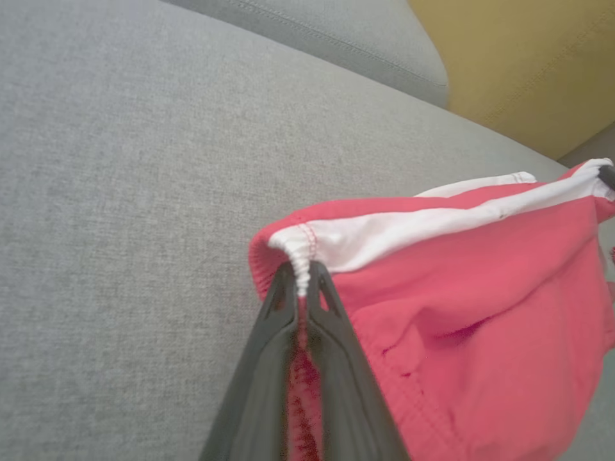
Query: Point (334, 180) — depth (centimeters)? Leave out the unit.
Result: 19.9
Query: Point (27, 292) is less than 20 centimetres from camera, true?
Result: yes
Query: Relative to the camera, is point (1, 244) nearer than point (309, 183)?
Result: yes
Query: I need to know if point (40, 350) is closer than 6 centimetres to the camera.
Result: no
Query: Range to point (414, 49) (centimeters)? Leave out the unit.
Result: 54.7
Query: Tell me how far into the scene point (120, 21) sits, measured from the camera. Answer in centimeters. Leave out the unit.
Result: 20.5
